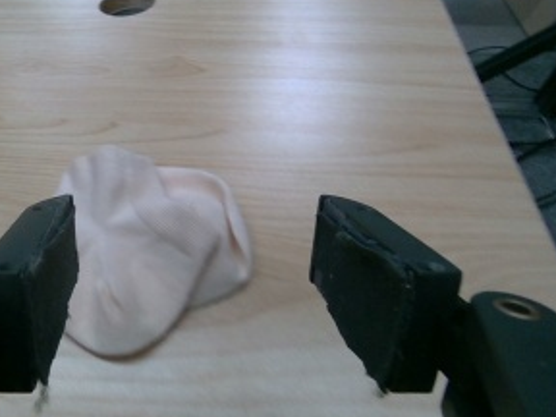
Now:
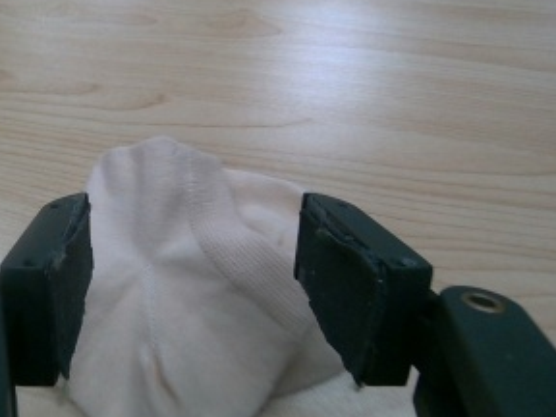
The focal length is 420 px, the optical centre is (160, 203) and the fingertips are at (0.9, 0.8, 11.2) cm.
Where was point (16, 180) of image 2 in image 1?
[8, 189]
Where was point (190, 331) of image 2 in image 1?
[133, 269]
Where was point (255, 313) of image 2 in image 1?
[175, 253]
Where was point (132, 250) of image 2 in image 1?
[90, 222]
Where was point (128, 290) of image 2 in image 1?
[88, 248]
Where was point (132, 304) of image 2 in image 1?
[91, 255]
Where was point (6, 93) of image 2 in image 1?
out of view
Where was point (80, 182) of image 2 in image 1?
[55, 186]
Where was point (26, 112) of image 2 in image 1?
[12, 143]
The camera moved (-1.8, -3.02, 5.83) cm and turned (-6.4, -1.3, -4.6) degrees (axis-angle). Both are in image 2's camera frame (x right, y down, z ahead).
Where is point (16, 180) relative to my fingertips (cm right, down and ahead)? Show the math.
In image 1: (8, 189)
Lens distortion: small
Corrected for the turn = (8, 189) rotated by (6.4, 1.3, 4.6) degrees = (20, 130)
Parallax in y = 130 - 180 = -50 px
Pixels from centre = 130 - 203 = -73 px
Depth = (focal length * move down - pixels from centre * move ahead) / parallax = (420 * (-3.02) - (-73) * 5.83) / (-50) = (-1268.4 - (-425.59)) / (-50) = -842.81 / (-50) = 16.9 cm
Right of the camera = (x - centre x) * depth / focal length = (16 - 160) * 16.9 / 420 = -5.8 cm
Down from the camera = (y - centre y) * depth / focal length = (180 - 203) * 16.9 / 420 = -0.9 cm
Offset = (right, down, depth) - fingertips = (-5.8, -0.9, 16.9) - (0.9, 0.8, 11.2) = (-6.7, -1.7, 5.7) cm
Between the fingers? no
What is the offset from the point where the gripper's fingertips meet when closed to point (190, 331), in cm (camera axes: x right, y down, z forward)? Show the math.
In image 1: (133, 269)
Lens distortion: small
Corrected for the turn = (133, 269) rotated by (6.4, 1.3, 4.6) degrees = (140, 220)
Parallax in y = 220 - 331 = -111 px
Pixels from centre = 220 - 203 = 17 px
Depth = (focal length * move down - pixels from centre * move ahead) / parallax = (420 * (-3.02) - 17 * 5.83) / (-111) = (-1268.4 - 99.11) / (-111) = -1367.51 / (-111) = 12.3 cm
Right of the camera = (x - centre x) * depth / focal length = (190 - 160) * 12.3 / 420 = 0.9 cm
Down from the camera = (y - centre y) * depth / focal length = (331 - 203) * 12.3 / 420 = 3.7 cm
Offset = (right, down, depth) - fingertips = (0.9, 3.7, 12.3) - (0.9, 0.8, 11.2) = (0.0, 2.9, 1.1) cm
Between the fingers? no
